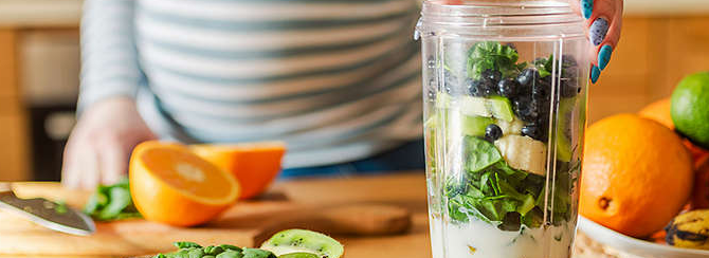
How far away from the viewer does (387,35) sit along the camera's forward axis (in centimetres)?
109

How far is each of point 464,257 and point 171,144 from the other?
0.34 m

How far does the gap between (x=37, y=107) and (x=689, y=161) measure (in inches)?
71.4

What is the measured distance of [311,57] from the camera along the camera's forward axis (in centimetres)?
104

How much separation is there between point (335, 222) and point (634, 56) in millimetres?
1709

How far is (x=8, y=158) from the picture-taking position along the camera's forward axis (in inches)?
80.9

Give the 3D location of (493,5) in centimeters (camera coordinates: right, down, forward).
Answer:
(8, -7, 47)

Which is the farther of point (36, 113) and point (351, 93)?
point (36, 113)

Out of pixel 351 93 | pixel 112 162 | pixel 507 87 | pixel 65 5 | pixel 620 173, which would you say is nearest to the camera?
pixel 507 87

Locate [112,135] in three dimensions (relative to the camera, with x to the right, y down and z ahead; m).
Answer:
(-0.28, 0.01, 0.94)

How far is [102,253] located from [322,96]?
1.55ft

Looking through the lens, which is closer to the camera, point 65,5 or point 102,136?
point 102,136

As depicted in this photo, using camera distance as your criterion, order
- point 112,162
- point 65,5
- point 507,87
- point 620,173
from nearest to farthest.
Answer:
point 507,87 < point 620,173 < point 112,162 < point 65,5

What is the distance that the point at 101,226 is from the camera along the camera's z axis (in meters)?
0.70

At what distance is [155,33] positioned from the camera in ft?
3.53

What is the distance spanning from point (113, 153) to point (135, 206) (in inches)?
8.8

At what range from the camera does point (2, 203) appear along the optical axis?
2.07 ft

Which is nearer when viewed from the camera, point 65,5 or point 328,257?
point 328,257

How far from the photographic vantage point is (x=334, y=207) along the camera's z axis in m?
0.76

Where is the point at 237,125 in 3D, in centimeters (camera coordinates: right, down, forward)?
(-16, -1, 110)

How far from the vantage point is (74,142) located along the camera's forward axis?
3.17 feet

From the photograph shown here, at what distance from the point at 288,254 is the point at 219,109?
623mm

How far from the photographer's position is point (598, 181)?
59 centimetres
